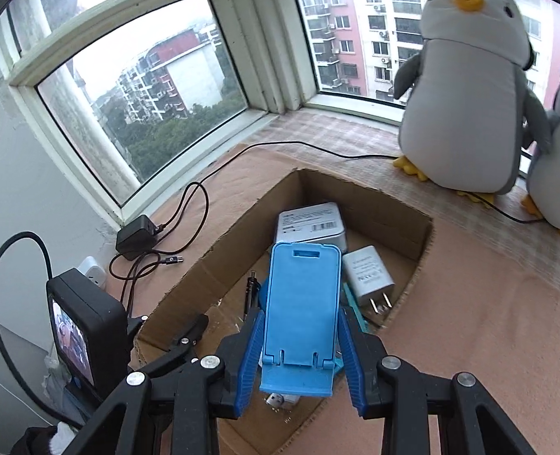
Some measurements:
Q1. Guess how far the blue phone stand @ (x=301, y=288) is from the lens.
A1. Depth: 11.9cm.

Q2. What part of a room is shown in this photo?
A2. A corner beside windows

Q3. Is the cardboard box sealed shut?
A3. No, the cardboard box is open at the top.

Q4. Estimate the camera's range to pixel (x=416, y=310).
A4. 20.6cm or so.

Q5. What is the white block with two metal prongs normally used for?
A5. It is normally plugged into a wall outlet to supply power to a device.

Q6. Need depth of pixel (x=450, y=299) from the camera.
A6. Somewhere near 20.1cm.

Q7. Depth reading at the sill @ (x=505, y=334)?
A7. Around 15.6cm.

